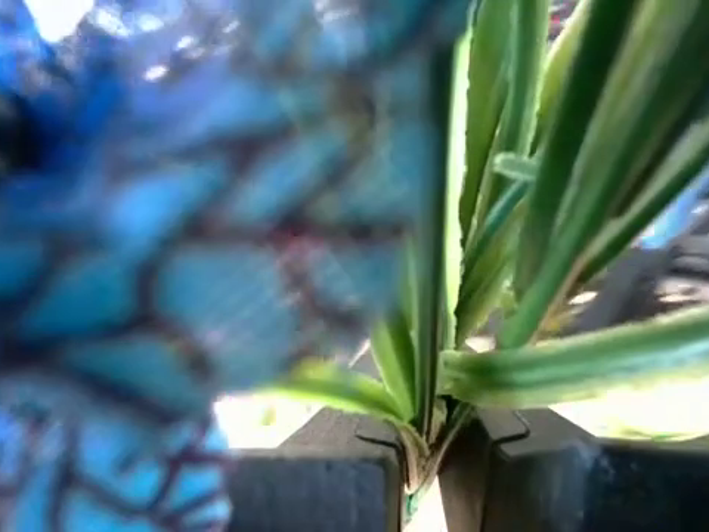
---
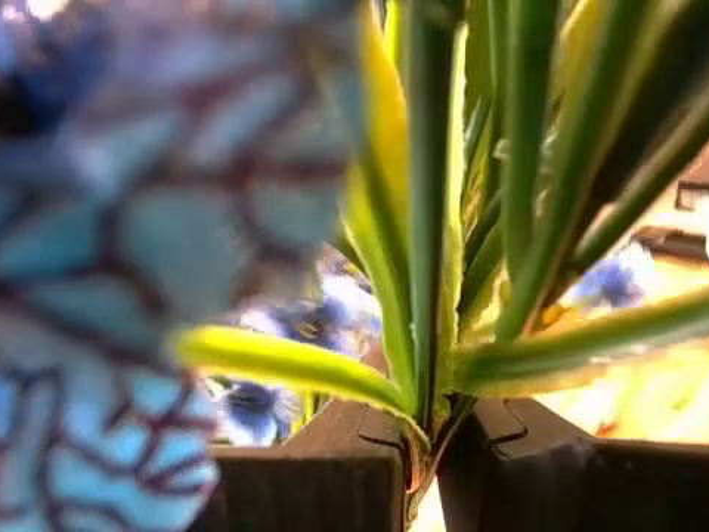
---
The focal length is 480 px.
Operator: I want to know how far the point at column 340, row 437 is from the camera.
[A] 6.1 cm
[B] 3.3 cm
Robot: A
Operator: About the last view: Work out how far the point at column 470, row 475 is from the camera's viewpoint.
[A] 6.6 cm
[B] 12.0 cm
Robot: A
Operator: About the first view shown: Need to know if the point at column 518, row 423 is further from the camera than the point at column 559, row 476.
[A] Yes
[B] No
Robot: A
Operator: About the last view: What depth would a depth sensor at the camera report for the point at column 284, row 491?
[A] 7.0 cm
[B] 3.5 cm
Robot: B
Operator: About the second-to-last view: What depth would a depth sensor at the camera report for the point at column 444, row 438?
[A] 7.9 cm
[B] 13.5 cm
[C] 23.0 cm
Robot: A
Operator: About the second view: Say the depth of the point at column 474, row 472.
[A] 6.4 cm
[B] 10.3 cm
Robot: A
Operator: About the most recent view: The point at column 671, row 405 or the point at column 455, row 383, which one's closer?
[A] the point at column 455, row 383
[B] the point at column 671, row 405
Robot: A
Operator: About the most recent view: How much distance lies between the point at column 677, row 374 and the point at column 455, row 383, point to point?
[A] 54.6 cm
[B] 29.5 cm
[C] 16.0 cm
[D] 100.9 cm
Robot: A
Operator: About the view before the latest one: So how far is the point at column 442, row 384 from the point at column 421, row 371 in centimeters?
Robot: 0.6 cm
